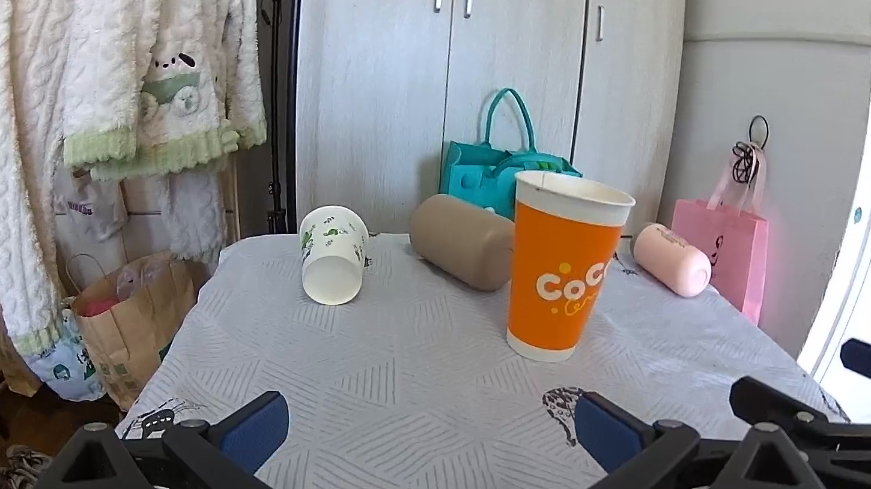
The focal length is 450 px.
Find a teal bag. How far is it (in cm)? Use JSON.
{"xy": [479, 174], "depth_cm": 86.9}
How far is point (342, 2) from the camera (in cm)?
83.3
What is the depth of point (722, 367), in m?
0.346
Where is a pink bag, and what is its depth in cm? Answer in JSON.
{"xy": [729, 233], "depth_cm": 87.0}
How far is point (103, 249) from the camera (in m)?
1.085
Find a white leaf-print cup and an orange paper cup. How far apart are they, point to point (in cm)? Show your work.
White leaf-print cup: pixel (332, 233), depth: about 39.6 cm
Orange paper cup: pixel (569, 222), depth: about 28.4 cm
Gap in the image plane: about 17.9 cm
Depth gap = 39.6 - 28.4 = 11.2 cm
Straight-line distance = sqrt(gap in the image plane^2 + depth gap^2) = sqrt(17.9^2 + 11.2^2) = 21.1 cm
